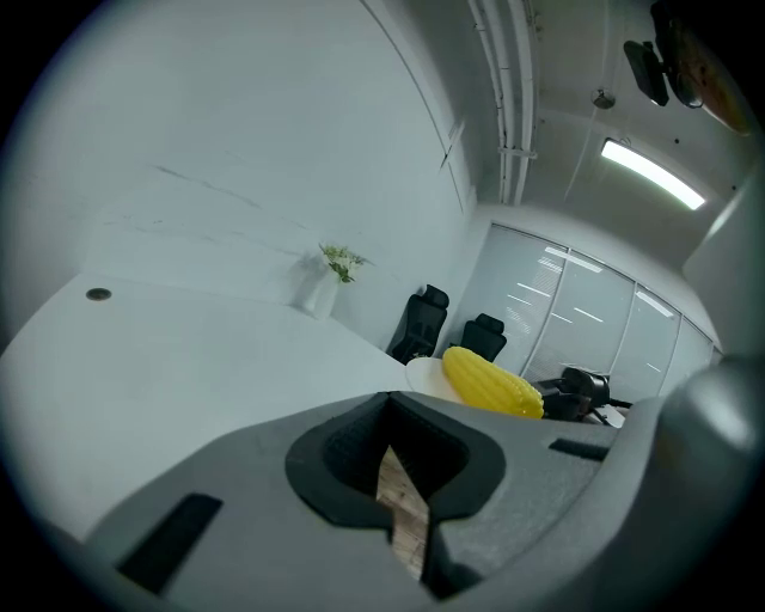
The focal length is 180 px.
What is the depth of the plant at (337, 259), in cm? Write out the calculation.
Real size ≈ 15.0 cm
Opposite edges: (322, 250), (354, 271)
Size in the image = √((354 - 322)² + (271 - 250)²) = 38 px
Distance from the camera = focal length · real size / size in the image = 180 · 15.0 / 38 = 71.1 cm
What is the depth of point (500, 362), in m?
2.087
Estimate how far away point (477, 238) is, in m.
2.365
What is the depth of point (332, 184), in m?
0.666
